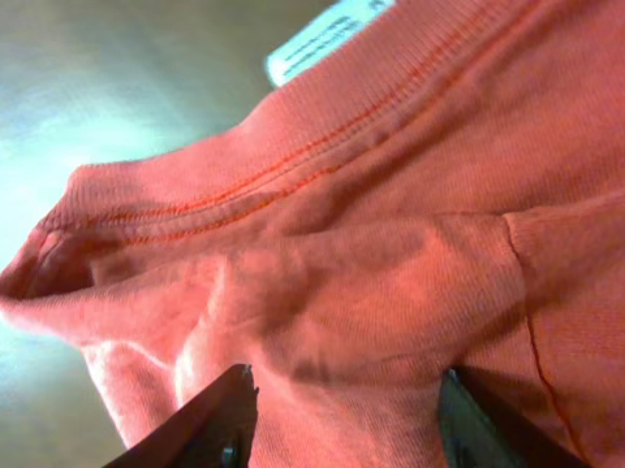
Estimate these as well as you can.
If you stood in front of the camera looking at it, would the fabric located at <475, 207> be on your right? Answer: no
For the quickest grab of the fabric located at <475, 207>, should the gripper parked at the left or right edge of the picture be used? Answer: right
